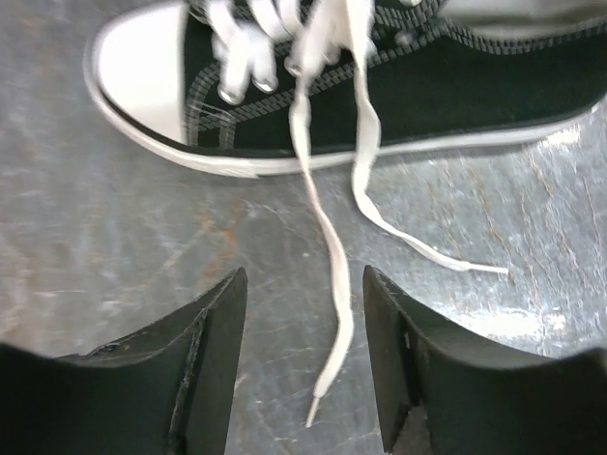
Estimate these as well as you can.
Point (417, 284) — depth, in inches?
~8.1 inches.
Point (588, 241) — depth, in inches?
~7.7 inches.
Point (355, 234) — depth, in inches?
~8.2 inches.
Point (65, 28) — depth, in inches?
~9.3 inches.
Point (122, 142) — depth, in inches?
~8.9 inches.
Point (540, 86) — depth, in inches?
~6.6 inches.
